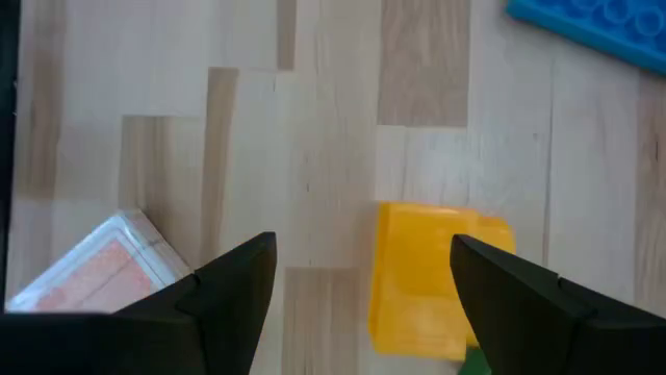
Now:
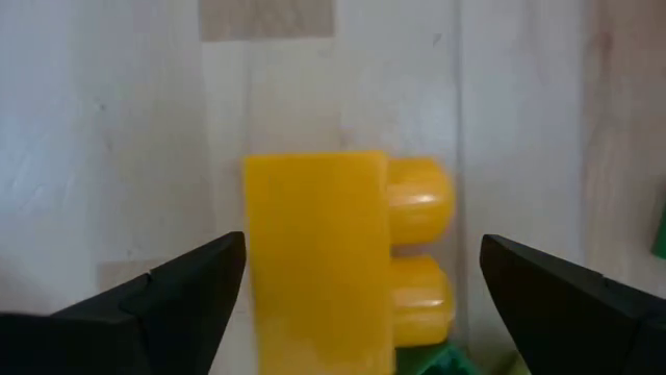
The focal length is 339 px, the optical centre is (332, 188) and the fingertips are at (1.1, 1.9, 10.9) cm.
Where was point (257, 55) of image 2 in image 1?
[413, 136]
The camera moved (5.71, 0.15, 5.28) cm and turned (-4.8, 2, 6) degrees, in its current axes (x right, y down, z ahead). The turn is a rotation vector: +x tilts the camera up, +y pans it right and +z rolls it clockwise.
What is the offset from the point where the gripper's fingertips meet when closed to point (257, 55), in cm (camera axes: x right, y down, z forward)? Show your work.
In image 1: (413, 136)
Lens distortion: small
Without the rotation = (413, 136) rotated by (4.8, -2, -6) degrees = (394, 99)
Disparity in x = 394 − 257 = 137 px
Pixels from centre = 394 − 332 = 62 px
Depth = (focal length × move right − pixels from centre × move ahead) / disparity = (339 × 5.71 − 62 × 5.28) / 137 = (1935.69 − 327.36) / 137 = 1608.33 / 137 = 11.7 cm
Right of the camera = (x − centre x) × depth / focal length = (257 − 332) × 11.7 / 339 = -2.6 cm
Down from the camera = (y − centre y) × depth / focal length = (55 − 188) × 11.7 / 339 = -4.6 cm
Offset = (right, down, depth) − fingertips = (-2.6, -4.6, 11.7) − (1.1, 1.9, 10.9) = (-3.7, -6.5, 0.8) cm
Between the fingers? no
